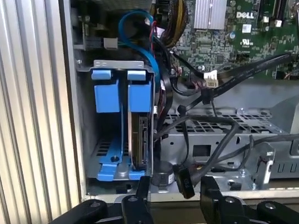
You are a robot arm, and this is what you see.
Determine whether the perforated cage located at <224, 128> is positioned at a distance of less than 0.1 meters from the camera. no
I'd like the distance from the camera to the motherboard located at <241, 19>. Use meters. 0.32
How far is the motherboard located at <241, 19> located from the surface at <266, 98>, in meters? 0.14
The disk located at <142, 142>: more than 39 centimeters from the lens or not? no
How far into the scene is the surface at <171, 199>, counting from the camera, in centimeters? 23
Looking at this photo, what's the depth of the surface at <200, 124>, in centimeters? 32
